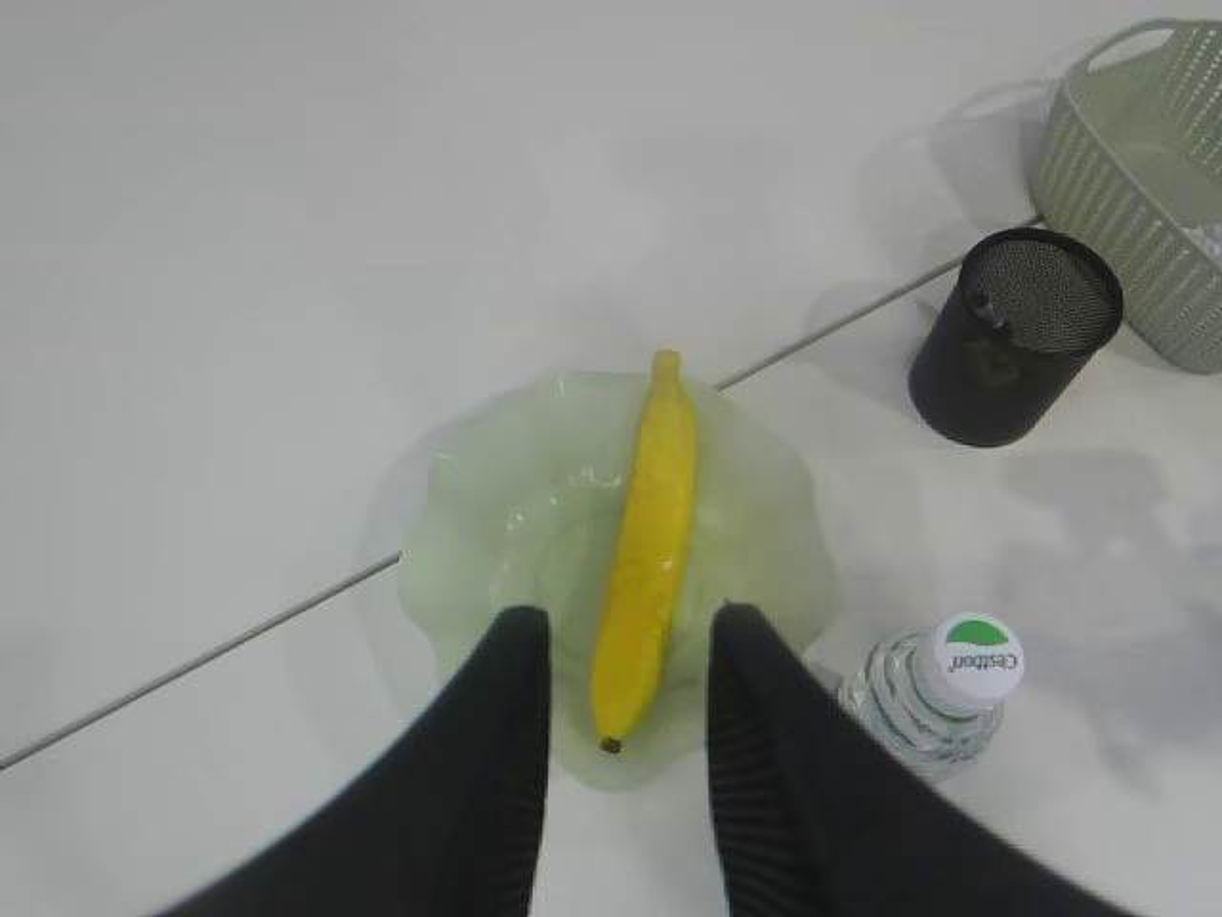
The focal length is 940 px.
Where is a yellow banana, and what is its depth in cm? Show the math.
Pixel: (652, 553)
Edges: (611, 752), (683, 388)
Size in pixels = √((683 - 611)² + (752 - 388)²) = 371 px
Actual size ≈ 18.7 cm
Depth = focal length × actual size / size in pixels = 940 × 18.7 / 371 = 47.4 cm
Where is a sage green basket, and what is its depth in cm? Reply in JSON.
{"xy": [1114, 195], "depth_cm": 55.8}
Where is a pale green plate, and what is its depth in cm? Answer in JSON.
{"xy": [520, 526], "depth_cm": 53.1}
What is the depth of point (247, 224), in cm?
64.5
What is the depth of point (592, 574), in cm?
52.2
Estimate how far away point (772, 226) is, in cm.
64.4
